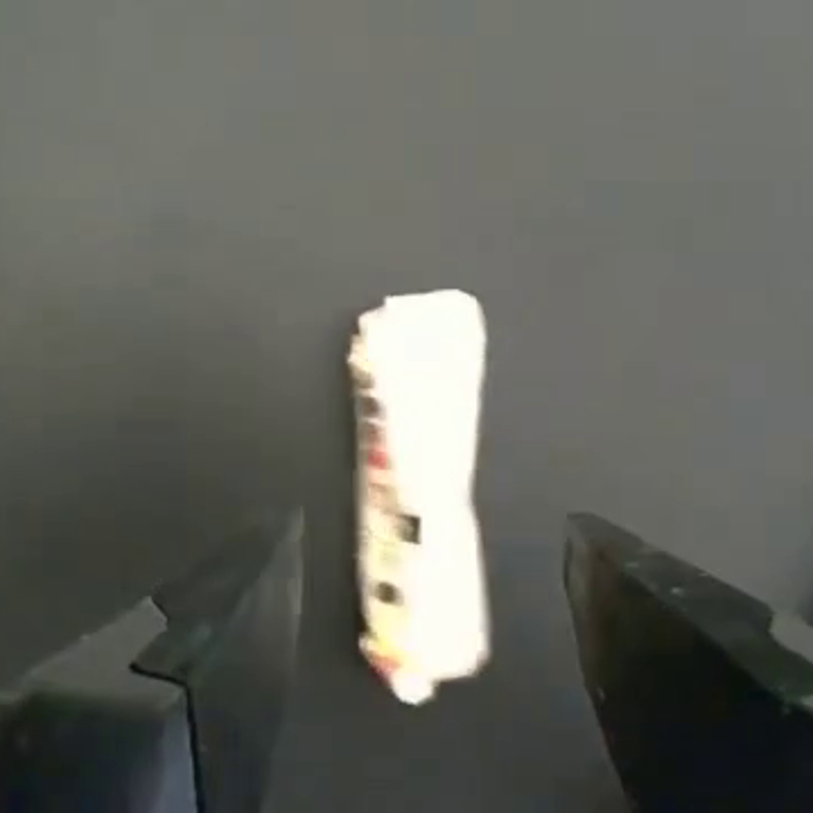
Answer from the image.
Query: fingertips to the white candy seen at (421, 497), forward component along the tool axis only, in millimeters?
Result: Approx. 38 mm.
